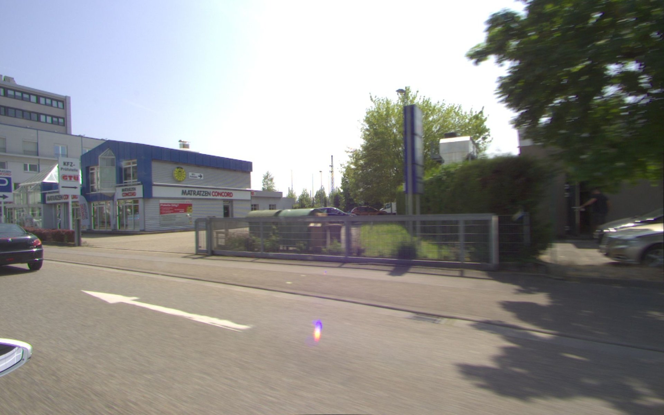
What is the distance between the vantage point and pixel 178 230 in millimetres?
27548

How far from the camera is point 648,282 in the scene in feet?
20.0

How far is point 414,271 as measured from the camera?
779cm

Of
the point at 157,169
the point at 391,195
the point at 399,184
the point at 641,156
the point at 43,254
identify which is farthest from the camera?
the point at 391,195

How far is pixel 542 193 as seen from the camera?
25.2 feet

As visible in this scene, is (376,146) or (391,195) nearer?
(376,146)

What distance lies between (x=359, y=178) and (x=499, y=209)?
80.5 feet

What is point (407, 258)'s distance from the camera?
862 cm

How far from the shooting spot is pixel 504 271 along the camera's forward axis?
24.9 ft

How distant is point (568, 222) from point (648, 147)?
827 cm

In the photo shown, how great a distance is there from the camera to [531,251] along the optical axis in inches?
294

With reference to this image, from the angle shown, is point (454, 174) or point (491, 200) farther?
point (454, 174)

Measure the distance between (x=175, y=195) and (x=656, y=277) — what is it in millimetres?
29298

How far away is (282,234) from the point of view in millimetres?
10453

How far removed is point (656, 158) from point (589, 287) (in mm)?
2430

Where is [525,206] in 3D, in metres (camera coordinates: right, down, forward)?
(4.44, -0.16, 7.80)

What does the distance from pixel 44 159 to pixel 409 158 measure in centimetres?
6302

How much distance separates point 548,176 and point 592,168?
1252 millimetres

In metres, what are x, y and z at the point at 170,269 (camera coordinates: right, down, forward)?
(-4.46, 1.48, 9.36)

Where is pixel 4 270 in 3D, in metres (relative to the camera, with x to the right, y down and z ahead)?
(-9.49, 1.58, 9.82)

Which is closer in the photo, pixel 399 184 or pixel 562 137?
pixel 562 137

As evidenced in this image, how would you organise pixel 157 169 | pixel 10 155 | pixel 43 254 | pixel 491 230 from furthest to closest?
pixel 10 155, pixel 157 169, pixel 43 254, pixel 491 230

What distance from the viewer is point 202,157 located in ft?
100
